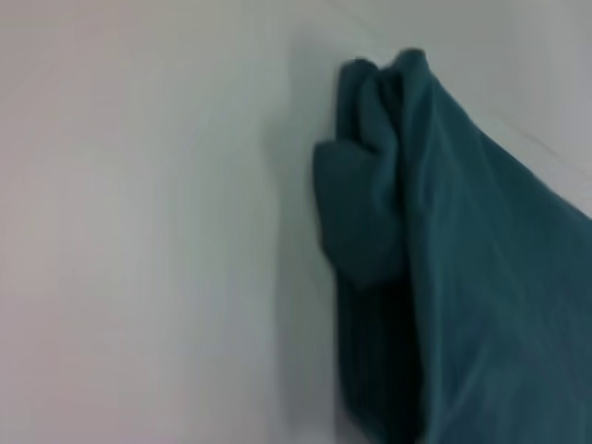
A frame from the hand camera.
The distance between the lens and the point at (468,259) is 27.9 cm.
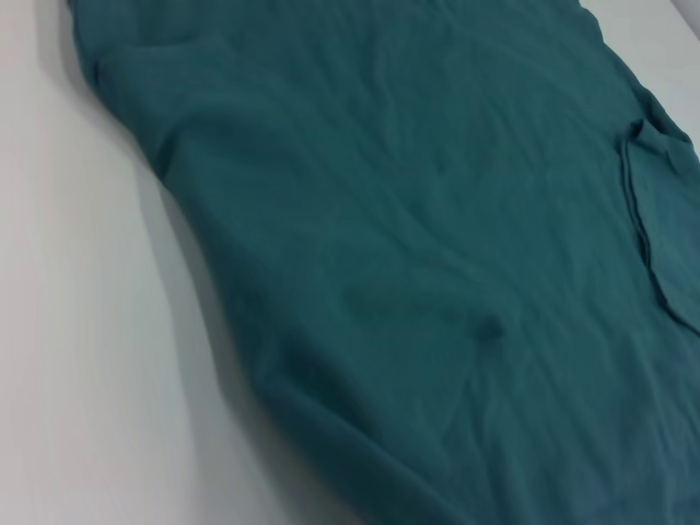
The distance between the lens and the point at (543,55) is 52.6 cm.
